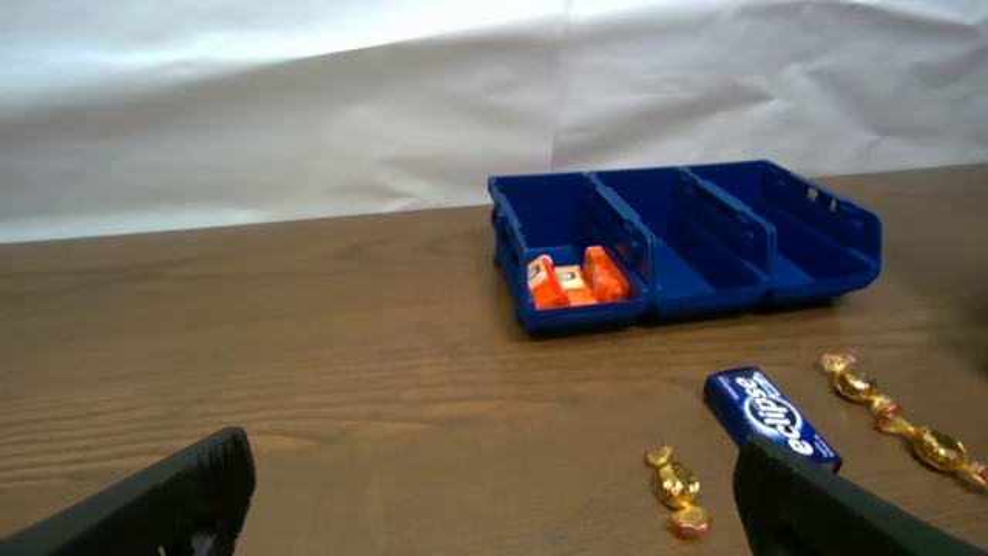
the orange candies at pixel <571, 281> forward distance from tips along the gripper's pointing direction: 31.8cm
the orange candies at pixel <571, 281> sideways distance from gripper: Right: 5.5cm
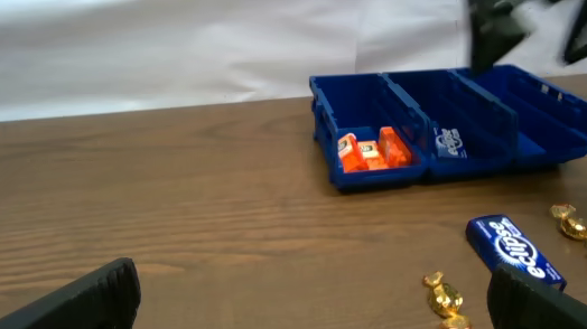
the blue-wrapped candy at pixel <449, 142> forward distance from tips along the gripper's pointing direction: 34.6cm
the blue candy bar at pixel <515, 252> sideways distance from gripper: Right: 16.0cm
